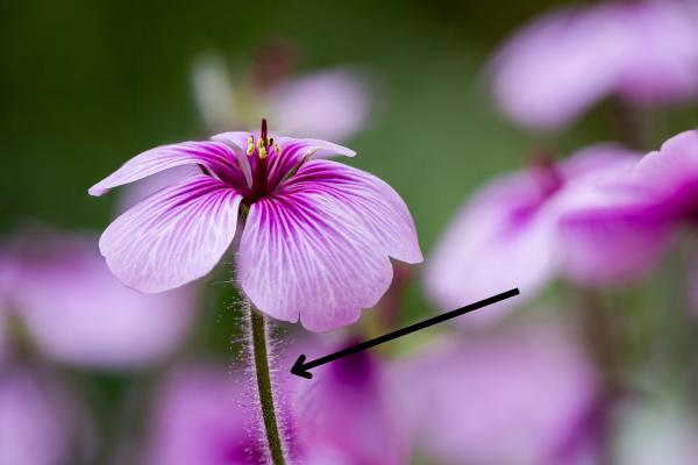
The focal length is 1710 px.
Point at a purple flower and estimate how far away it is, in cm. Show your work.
Location: (283, 226)
Edges: (90, 191), (418, 247)
Span in the image = √((418 - 90)² + (247 - 191)²) = 333 px
Actual span ≈ 2.7 cm
Distance = focal length · actual span / span in the image = 1710 · 2.7 / 333 = 13.9 cm
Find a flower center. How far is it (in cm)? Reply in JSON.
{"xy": [260, 163], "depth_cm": 14.8}
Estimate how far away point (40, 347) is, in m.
0.22
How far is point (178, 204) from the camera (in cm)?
14.4
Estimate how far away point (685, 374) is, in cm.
20.3
